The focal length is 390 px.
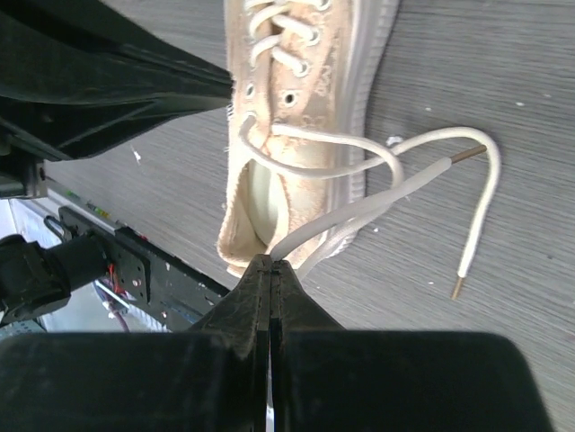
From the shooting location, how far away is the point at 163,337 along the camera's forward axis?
3.4cm

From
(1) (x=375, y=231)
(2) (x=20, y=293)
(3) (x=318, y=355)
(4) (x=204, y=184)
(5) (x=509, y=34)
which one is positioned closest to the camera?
(3) (x=318, y=355)

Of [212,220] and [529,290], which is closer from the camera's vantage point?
[529,290]

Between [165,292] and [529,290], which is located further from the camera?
[165,292]

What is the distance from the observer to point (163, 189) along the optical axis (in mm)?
400

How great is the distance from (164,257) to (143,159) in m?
0.116

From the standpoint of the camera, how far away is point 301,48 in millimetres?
195

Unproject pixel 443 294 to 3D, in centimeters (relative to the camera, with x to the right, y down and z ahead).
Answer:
(10.2, 5.2, 25.6)

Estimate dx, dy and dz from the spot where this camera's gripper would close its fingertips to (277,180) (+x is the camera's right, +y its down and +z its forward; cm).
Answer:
(0.0, -3.7, 6.3)

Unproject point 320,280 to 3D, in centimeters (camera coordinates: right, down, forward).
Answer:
(2.6, 5.2, 31.5)

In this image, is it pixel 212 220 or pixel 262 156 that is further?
pixel 212 220

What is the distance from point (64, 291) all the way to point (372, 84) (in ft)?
1.366

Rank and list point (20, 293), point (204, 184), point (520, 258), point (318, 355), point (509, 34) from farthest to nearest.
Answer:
point (20, 293) > point (204, 184) > point (520, 258) > point (509, 34) > point (318, 355)

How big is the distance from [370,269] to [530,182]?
0.386ft

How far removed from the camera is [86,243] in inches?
19.39

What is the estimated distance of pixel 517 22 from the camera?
186 mm

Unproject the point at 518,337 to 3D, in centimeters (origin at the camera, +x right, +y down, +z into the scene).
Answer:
(14.0, 7.4, 23.6)

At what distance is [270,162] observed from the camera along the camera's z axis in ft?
0.671

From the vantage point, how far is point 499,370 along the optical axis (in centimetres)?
3.3

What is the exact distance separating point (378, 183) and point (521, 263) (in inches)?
3.70

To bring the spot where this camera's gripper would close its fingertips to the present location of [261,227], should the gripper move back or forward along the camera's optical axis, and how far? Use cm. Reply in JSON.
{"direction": "forward", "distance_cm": 10.0}

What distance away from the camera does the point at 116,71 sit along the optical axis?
0.438 feet

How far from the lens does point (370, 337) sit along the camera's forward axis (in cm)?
3.4

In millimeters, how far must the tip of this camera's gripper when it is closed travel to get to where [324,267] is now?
164

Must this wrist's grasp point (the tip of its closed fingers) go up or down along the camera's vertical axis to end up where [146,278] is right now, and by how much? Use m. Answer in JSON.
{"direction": "down", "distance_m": 0.059}

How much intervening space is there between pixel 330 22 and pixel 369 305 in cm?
19.7
